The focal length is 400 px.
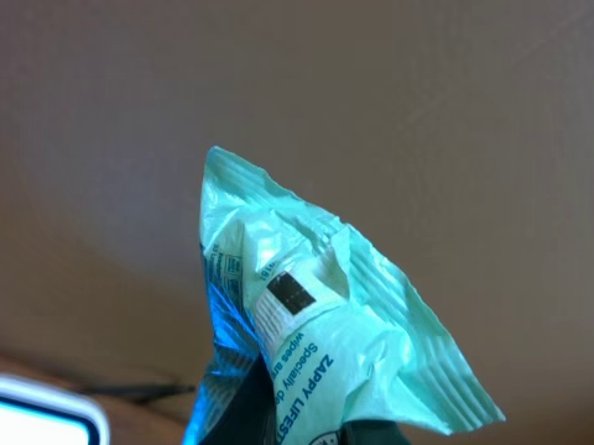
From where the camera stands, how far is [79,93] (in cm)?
18.7

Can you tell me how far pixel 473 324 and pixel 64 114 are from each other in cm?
32.8

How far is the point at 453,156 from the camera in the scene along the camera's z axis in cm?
23.0

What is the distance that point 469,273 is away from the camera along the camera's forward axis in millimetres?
295

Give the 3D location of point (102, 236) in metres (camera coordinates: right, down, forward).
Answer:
(-0.114, 0.008, 0.238)

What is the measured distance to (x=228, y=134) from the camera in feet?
0.68

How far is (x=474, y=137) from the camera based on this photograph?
0.22 meters

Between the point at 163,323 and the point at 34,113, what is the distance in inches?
6.41

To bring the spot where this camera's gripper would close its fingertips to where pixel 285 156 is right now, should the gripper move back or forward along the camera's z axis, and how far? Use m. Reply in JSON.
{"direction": "forward", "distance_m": 0.123}

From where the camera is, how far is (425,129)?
21.7 centimetres

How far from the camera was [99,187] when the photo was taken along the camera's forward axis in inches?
8.59

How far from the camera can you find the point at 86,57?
0.18m

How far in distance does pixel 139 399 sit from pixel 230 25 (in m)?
0.31

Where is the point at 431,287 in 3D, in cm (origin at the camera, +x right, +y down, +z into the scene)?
(10.1, 4.9, 29.9)

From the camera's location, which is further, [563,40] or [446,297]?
[446,297]

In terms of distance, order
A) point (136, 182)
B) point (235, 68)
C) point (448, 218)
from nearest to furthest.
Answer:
point (235, 68), point (136, 182), point (448, 218)

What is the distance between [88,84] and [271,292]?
6.16 inches

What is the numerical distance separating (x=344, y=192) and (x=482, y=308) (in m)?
0.18

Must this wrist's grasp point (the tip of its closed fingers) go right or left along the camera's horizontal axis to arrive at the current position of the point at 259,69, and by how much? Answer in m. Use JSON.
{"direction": "left", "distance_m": 0.020}

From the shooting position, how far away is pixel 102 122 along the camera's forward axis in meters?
0.20

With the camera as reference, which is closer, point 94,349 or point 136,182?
point 136,182

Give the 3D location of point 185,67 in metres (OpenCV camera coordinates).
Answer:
(-0.051, -0.071, 0.185)

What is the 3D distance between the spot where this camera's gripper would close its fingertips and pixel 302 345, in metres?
0.02

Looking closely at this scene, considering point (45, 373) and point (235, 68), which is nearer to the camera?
point (235, 68)

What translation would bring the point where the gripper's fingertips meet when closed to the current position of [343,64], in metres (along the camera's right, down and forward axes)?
(0.020, -0.110, 0.096)

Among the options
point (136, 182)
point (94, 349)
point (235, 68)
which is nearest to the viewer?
point (235, 68)

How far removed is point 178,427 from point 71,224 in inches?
9.61
